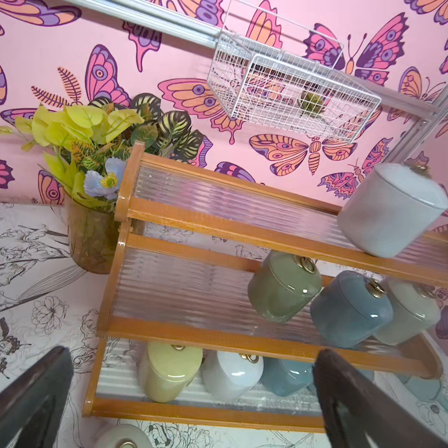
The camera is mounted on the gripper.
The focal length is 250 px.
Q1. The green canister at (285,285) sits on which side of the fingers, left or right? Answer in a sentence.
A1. The green canister at (285,285) is positioned to the gripper's right.

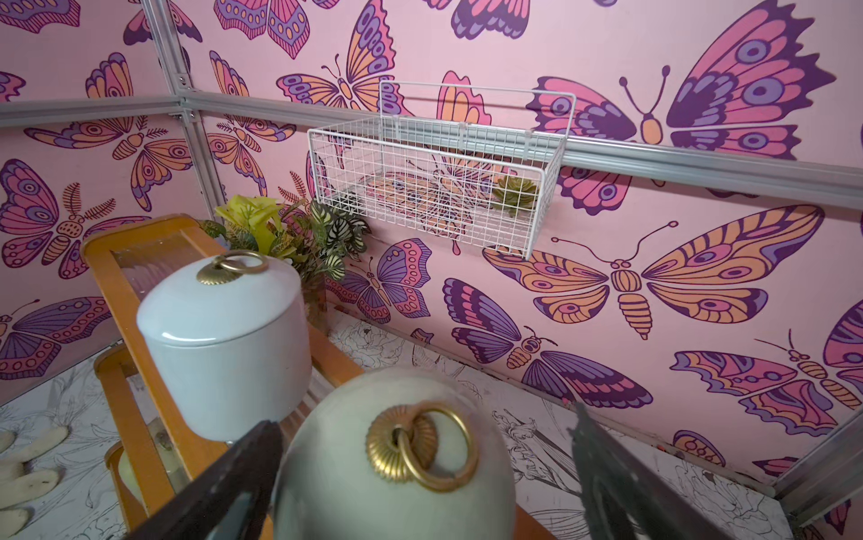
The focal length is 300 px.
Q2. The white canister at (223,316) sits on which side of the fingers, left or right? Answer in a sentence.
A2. The white canister at (223,316) is positioned to the gripper's left.

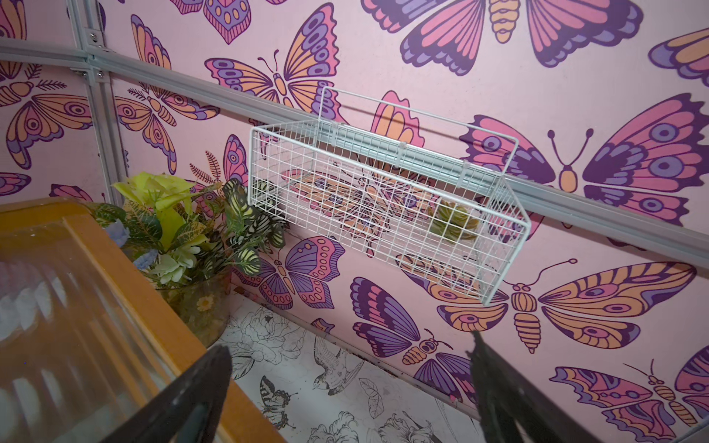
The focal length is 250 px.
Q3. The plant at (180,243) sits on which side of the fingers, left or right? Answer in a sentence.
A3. The plant at (180,243) is positioned to the gripper's left.

